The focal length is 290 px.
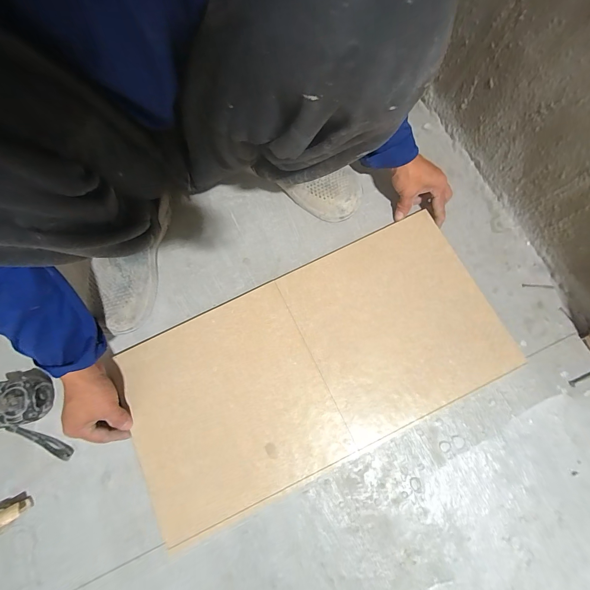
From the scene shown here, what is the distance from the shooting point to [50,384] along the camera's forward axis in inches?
18.42

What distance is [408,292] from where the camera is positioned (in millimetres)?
490

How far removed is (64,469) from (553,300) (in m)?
0.82

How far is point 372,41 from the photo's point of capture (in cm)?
13.5

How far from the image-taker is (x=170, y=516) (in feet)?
1.36

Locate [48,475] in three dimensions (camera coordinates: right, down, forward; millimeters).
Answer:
(-374, 274, 446)

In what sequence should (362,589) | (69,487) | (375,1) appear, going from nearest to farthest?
(375,1) < (362,589) < (69,487)

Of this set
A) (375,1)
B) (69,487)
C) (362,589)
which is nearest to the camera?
(375,1)

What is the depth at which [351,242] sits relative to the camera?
0.51 metres

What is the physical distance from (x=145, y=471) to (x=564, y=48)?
78.5 cm

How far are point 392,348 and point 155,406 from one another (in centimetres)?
38.0

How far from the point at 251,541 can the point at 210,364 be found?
0.26 m

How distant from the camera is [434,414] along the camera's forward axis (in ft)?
1.47

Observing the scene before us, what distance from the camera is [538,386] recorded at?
45.8 centimetres

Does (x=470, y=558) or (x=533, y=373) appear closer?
(x=470, y=558)

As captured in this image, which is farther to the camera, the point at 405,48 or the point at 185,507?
the point at 185,507

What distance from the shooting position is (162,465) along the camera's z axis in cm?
43.1

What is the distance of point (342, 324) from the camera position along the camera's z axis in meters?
0.48

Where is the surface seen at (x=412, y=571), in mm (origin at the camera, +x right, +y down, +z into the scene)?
(162, 381, 404)

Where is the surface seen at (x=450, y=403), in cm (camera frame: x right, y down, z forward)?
(24.0, 16.7, 45.2)

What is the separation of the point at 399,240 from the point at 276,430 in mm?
368

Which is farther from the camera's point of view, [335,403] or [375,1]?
[335,403]

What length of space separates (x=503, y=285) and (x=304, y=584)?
54.2 centimetres
